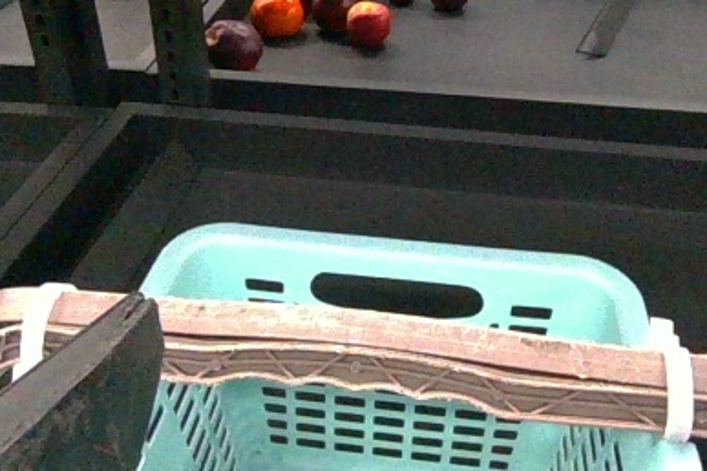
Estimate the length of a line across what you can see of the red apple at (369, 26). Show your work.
True span ≈ 7.5 cm
Edge pixels: (369, 2), (369, 48)
Span in the image = 48 - 2 = 46 px
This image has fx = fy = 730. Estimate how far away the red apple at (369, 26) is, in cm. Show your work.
Distance from the camera = focal length * true span / span in the image = 730 * 7.5 / 46 = 119.0 cm
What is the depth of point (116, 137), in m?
0.80
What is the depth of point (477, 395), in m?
0.23
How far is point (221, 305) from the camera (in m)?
0.25
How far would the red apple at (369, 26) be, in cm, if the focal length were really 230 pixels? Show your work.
Distance from the camera = focal length * true span / span in the image = 230 * 7.5 / 46 = 37.5 cm
